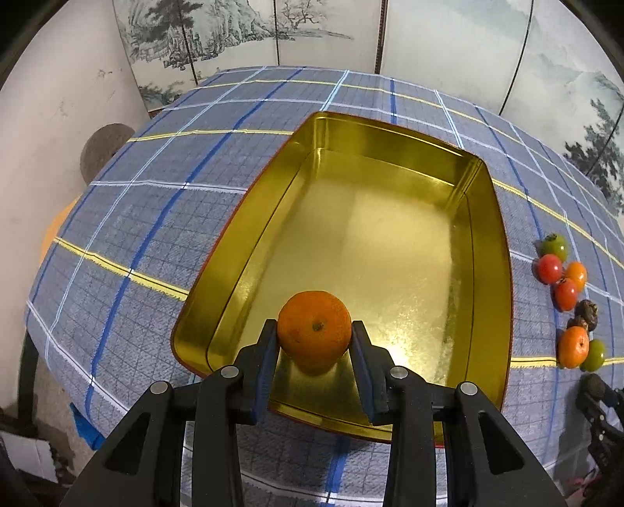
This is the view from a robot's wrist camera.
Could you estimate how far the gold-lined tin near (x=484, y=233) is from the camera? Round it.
16 centimetres.
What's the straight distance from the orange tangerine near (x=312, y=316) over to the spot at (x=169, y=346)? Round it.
11 centimetres.
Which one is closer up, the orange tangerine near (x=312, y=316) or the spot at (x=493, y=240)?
The orange tangerine near (x=312, y=316).
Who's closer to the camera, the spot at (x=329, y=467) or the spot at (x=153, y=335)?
The spot at (x=329, y=467).
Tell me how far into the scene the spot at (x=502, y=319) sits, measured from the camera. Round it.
11 centimetres.
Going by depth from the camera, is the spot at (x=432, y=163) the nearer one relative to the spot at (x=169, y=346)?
No.
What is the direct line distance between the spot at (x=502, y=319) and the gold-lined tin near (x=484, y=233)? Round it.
8 centimetres.
